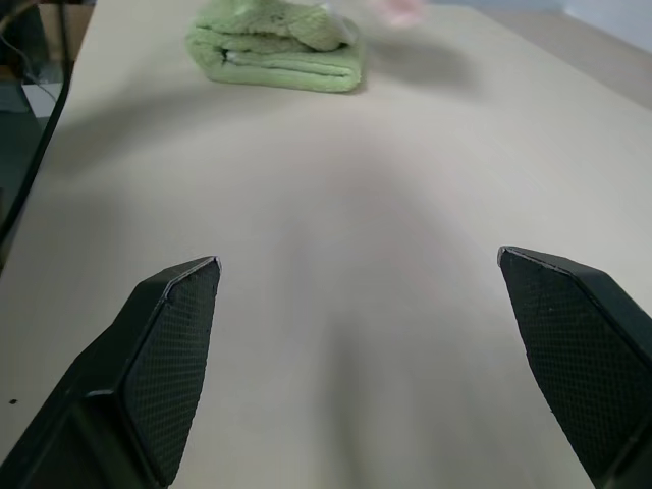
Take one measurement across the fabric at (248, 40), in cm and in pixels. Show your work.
Real size ≈ 16.2 cm
Edge pixels: (188, 35), (361, 51)
Size in the image = √((361 - 188)² + (51 - 35)²) = 174 px
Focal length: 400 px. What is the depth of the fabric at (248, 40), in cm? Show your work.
Depth = focal length · real size / size in the image = 400 · 16.2 / 174 = 37.2 cm
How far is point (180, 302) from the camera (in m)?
0.076
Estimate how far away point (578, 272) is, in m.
0.074
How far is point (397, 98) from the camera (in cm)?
37.4
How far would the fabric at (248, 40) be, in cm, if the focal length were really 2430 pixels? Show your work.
Depth = focal length · real size / size in the image = 2430 · 16.2 / 174 = 226.2 cm
